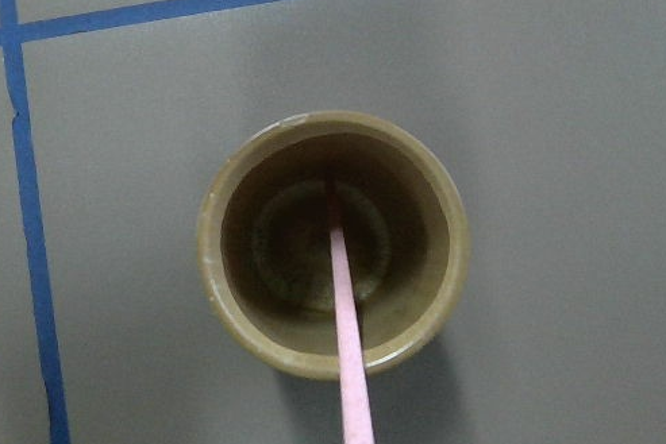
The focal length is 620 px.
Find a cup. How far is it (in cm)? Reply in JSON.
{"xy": [261, 242], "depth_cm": 30.1}
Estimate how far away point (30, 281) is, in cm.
32.0
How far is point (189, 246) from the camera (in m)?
0.322
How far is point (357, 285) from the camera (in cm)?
29.1
